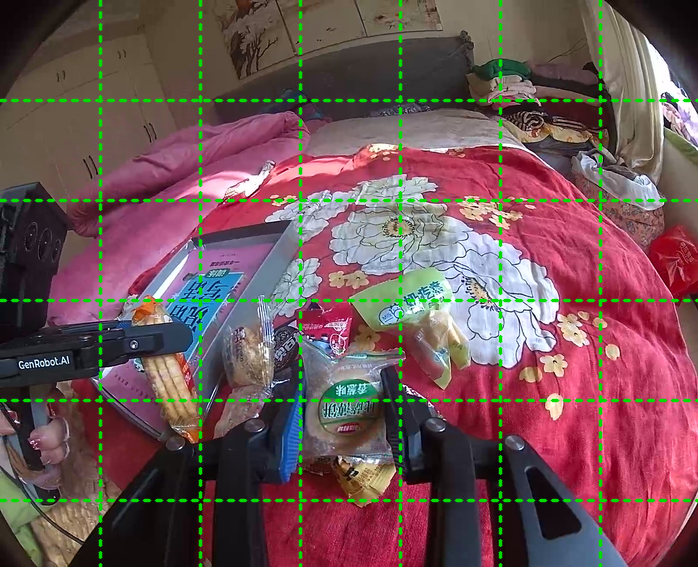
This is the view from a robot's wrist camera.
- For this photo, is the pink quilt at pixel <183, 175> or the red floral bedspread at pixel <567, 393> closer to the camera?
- The red floral bedspread
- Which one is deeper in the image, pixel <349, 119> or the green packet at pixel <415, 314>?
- Pixel <349, 119>
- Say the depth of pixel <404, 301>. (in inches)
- 7.4 inches
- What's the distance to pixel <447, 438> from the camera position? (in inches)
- 2.7 inches
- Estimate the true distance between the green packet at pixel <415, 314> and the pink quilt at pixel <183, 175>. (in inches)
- 33.7 inches
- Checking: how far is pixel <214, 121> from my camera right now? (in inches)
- 76.1 inches
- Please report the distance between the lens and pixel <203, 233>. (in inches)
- 18.3 inches
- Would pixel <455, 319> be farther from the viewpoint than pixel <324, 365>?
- Yep
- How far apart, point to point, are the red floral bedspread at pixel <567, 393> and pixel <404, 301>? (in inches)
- 5.4 inches
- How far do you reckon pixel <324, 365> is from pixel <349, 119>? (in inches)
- 76.4 inches
